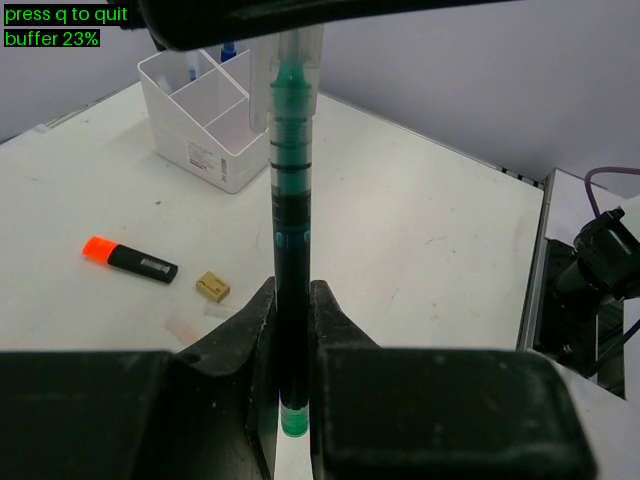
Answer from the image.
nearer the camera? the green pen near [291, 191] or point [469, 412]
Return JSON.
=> {"estimate": "point [469, 412]"}
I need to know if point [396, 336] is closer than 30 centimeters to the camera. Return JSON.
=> {"estimate": false}
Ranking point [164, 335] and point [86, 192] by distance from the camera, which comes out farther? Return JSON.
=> {"estimate": "point [86, 192]"}
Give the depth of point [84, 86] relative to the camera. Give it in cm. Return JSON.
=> {"estimate_cm": 63}
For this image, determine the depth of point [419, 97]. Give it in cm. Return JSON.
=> {"estimate_cm": 72}
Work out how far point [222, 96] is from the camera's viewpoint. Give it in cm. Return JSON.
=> {"estimate_cm": 55}
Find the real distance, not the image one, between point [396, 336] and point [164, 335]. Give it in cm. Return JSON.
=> {"estimate_cm": 26}
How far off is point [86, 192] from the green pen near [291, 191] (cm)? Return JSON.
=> {"estimate_cm": 51}
